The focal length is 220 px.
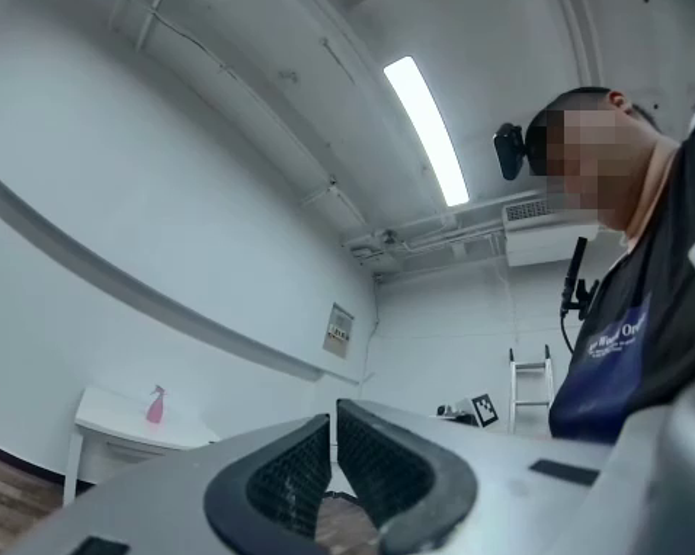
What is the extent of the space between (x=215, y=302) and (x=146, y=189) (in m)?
0.951

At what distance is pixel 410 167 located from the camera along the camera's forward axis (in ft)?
7.124

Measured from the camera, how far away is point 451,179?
1622 millimetres

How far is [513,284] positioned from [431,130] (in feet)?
6.800

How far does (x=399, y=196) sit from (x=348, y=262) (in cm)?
105.5

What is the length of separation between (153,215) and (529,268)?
3761 millimetres

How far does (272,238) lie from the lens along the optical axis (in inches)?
77.70

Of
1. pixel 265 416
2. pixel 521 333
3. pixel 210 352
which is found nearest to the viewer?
pixel 210 352

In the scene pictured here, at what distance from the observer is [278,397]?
1.852 m

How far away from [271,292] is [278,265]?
28.2cm

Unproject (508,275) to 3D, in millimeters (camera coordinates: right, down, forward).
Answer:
(2004, -53, 2442)

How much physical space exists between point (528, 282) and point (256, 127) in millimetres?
3397

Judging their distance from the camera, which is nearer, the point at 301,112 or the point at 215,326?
the point at 215,326

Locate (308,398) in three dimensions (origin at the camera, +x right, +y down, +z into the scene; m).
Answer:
(-0.408, 1.331, 2.161)

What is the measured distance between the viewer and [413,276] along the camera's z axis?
3.268 metres

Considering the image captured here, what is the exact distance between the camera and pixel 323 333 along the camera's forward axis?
91.09 inches

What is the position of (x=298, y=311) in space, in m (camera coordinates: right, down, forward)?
(-0.474, 0.333, 2.082)

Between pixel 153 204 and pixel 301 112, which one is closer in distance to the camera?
pixel 153 204

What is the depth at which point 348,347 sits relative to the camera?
8.599 feet

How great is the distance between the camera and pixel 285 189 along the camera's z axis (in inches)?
87.64

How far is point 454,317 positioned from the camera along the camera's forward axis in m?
2.578

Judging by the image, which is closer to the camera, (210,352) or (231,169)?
(210,352)

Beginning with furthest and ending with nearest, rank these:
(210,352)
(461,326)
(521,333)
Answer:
(461,326), (521,333), (210,352)
